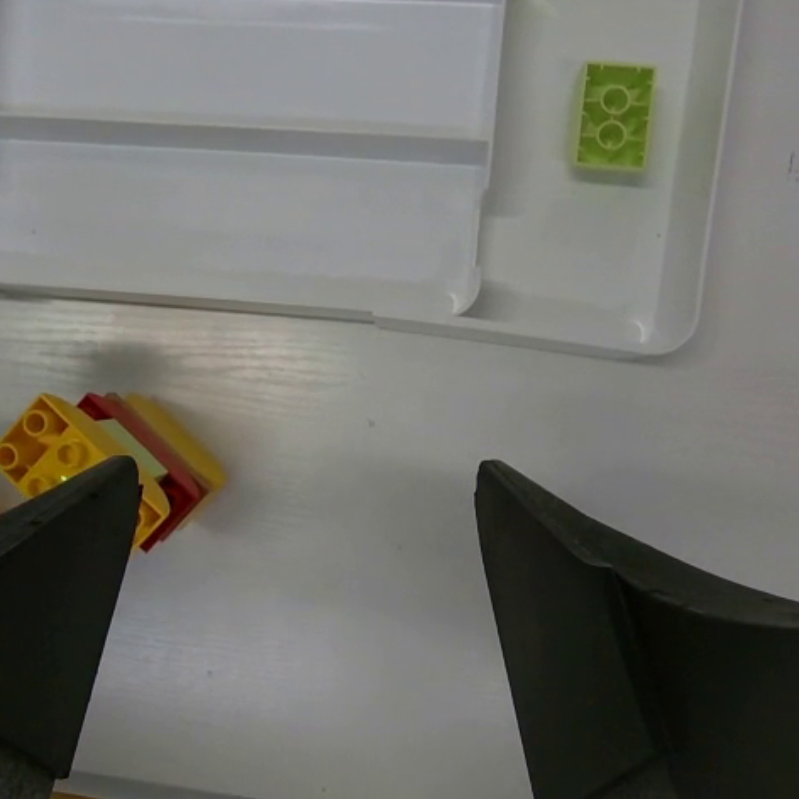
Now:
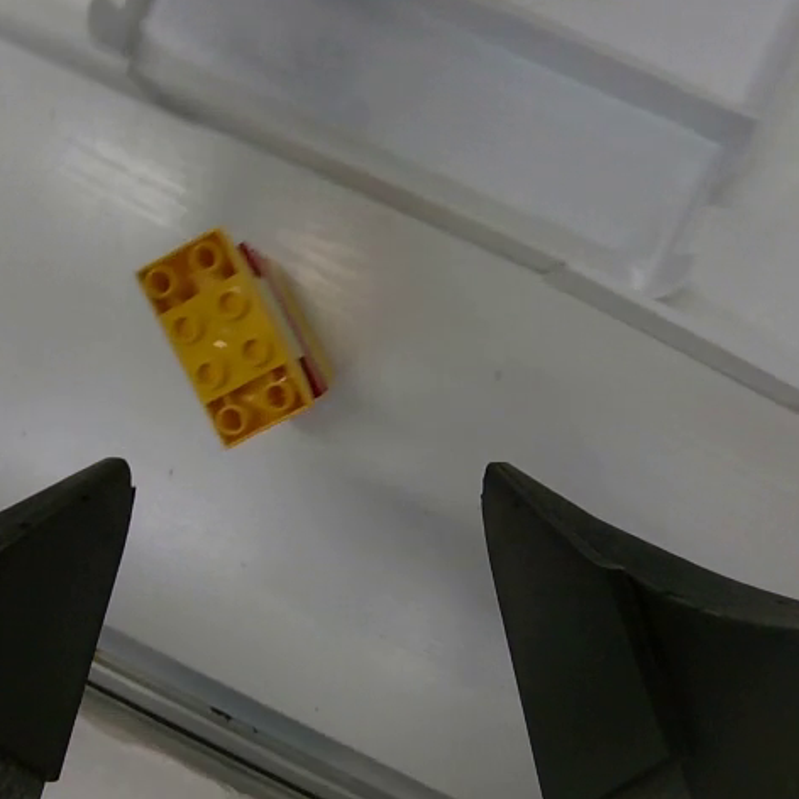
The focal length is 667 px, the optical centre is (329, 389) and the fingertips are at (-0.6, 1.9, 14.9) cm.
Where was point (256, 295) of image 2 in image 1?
[95, 438]
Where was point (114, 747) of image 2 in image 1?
out of view
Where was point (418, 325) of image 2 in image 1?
[286, 405]
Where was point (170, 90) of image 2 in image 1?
[6, 285]
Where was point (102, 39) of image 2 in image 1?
out of view
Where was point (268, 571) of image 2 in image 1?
[234, 673]
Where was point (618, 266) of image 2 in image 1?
[436, 294]
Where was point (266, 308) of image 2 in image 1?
[110, 445]
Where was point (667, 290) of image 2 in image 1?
[469, 303]
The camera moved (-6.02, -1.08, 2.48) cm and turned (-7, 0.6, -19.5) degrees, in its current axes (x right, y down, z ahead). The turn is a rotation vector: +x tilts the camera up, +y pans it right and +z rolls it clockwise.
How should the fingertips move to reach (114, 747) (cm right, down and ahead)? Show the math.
Same point in image 1: out of view, so can't triangulate
Depth ≈ 32.9 cm
Right of the camera ≈ -10.8 cm
Down from the camera ≈ 17.9 cm
Offset = (right, down, depth) - fingertips = (-10.8, 17.9, 32.9) - (-0.6, 1.9, 14.9) = (-10.2, 16.0, 18.0) cm
Between the fingers? no
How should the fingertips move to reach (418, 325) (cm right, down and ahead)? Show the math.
Same point in image 1: (286, 405)
Lens distortion: small
With the camera's turn undone = (286, 405) rotated by (7, -0.6, 19.5) degrees = (290, 308)
Parallax in x = 290 - 418 = -128 px
Pixels from centre = 290 - 329 = -39 px
Depth = (focal length * move right - pixels from centre * move ahead) / parallax = (667 * (-6.02) - (-39) * 2.48) / (-128) = (-4015.34 - (-96.72)) / (-128) = -3918.62 / (-128) = 30.6 cm
Right of the camera = (x - centre x) * depth / focal length = (418 - 329) * 30.6 / 667 = 4.1 cm
Down from the camera = (y - centre y) * depth / focal length = (325 - 389) * 30.6 / 667 = -2.9 cm
Offset = (right, down, depth) - fingertips = (4.1, -2.9, 30.6) - (-0.6, 1.9, 14.9) = (4.7, -4.8, 15.7) cm
Between the fingers? no
